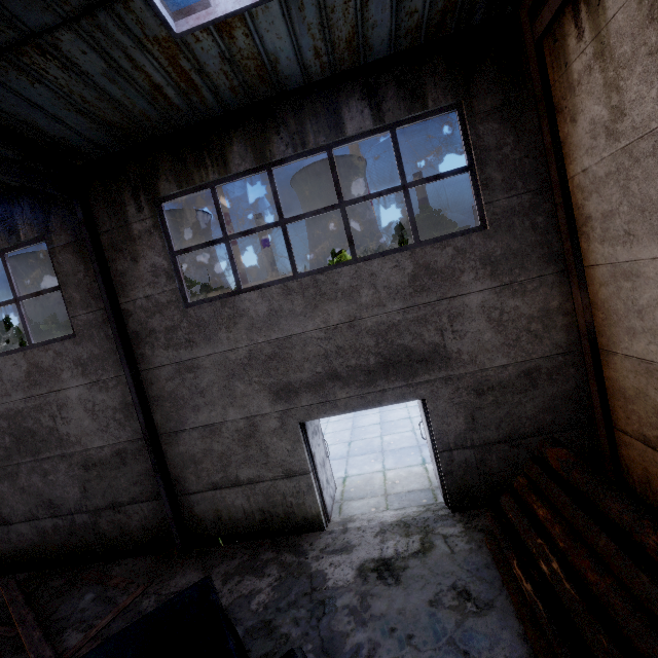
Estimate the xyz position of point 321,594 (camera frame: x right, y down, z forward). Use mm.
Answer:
(-117, 4036, 4996)

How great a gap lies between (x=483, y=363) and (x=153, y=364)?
6.16 m

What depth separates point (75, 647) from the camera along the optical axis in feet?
16.6

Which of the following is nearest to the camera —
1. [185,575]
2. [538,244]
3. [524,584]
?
[524,584]

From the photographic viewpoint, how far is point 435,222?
25.9 meters

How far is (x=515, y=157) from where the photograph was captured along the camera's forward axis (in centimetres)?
525

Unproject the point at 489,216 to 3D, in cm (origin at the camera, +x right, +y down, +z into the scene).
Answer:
(264, -184, 539)

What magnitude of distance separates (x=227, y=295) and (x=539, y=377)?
224 inches

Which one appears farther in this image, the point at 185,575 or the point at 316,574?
the point at 185,575

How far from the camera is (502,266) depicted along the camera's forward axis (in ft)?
17.9

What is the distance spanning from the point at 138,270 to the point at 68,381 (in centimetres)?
281

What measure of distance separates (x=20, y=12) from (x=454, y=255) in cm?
625

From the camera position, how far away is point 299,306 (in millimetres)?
5961

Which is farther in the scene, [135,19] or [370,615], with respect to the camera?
[370,615]

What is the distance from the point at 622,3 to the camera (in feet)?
11.6

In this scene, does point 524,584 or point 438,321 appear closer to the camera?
point 524,584

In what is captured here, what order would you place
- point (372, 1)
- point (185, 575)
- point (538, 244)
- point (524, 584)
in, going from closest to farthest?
point (524, 584), point (372, 1), point (538, 244), point (185, 575)

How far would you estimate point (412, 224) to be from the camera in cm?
562

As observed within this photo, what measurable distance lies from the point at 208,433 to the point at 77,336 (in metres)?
3.28

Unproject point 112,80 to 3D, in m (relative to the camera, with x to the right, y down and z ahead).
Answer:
(-3.07, -3.52, 4.66)

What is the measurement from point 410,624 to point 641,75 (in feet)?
22.8

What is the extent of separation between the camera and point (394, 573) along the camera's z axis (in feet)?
16.6

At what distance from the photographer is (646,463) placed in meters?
4.82
